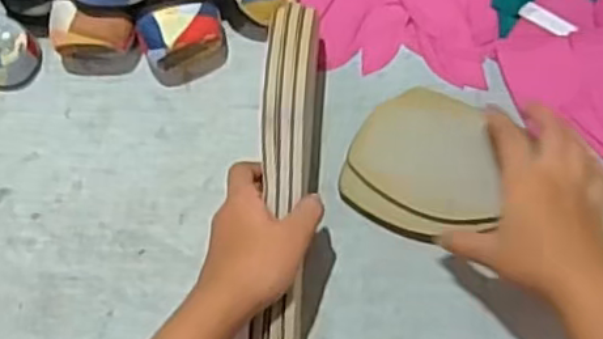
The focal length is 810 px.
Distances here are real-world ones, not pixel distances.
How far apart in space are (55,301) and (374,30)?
0.31 m

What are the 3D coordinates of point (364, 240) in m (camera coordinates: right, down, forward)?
(0.045, 0.051, 0.584)

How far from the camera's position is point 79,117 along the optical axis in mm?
611

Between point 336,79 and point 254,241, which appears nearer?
point 254,241

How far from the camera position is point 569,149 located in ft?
1.74

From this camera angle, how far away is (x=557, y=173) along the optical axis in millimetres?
512

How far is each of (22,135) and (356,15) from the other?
0.27m

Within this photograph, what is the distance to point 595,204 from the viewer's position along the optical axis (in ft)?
1.67

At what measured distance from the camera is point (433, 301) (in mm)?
572

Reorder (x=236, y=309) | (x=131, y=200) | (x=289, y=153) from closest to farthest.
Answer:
1. (x=236, y=309)
2. (x=289, y=153)
3. (x=131, y=200)

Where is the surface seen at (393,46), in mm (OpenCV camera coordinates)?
(71, -95, 630)

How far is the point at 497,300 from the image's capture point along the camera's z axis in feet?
1.88

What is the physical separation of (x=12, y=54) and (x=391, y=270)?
0.32 m

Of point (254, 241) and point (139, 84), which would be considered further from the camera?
point (139, 84)

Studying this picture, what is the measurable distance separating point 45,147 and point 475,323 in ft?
1.11

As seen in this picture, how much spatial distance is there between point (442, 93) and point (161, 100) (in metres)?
0.21

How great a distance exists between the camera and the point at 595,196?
51.5cm

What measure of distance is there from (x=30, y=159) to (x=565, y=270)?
15.10 inches

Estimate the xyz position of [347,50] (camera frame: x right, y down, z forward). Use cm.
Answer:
(3.5, -9.2, 62.8)

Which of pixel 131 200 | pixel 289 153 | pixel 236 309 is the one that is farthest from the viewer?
pixel 131 200

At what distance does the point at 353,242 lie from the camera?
1.912 feet

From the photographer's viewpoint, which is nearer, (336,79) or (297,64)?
(297,64)

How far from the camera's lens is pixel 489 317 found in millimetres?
570
